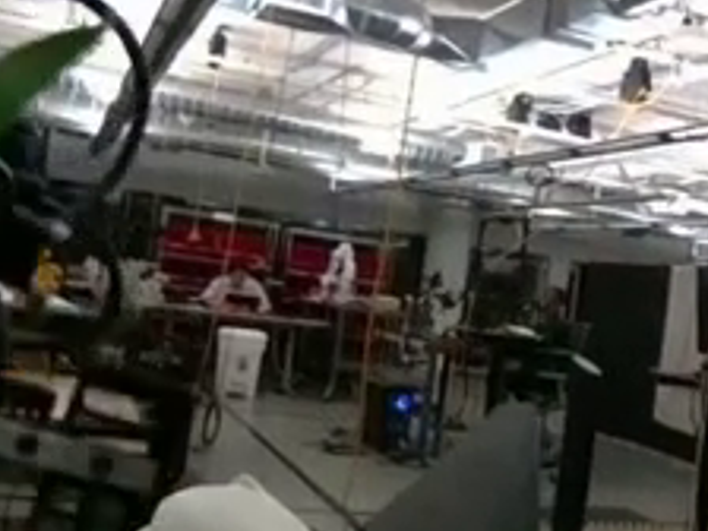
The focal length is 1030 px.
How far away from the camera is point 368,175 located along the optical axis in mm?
5342

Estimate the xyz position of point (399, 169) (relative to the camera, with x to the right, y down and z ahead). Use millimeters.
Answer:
(251, -496, 5335)

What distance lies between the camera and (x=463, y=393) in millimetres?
5194

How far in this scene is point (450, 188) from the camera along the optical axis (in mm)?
5321

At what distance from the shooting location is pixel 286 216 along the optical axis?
5344 millimetres

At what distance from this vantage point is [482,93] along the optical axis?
529.3 cm

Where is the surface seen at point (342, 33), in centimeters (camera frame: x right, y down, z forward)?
(-3.7, -118.0, 532.5)

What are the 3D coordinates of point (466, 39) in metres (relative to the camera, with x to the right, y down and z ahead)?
(0.587, -1.163, 5.283)

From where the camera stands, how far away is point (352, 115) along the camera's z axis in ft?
17.527

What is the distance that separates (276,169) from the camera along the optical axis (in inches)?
210.79

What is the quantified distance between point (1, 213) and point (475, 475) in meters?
0.271

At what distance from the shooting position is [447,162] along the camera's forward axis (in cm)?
531.6

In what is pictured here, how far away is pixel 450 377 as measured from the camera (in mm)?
5213
